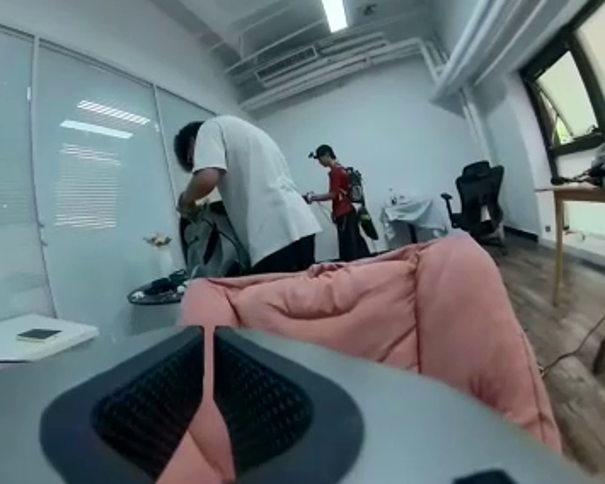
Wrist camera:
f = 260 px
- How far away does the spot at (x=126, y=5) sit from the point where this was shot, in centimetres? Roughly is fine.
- 137 cm
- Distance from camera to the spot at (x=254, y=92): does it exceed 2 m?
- yes
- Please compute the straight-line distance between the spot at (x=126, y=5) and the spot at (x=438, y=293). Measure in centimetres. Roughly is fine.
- 298 cm
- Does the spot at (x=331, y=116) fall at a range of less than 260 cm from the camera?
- no
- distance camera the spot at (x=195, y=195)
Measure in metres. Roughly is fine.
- 0.95 m
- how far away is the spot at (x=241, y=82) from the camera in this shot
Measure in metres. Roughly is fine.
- 3.38 m
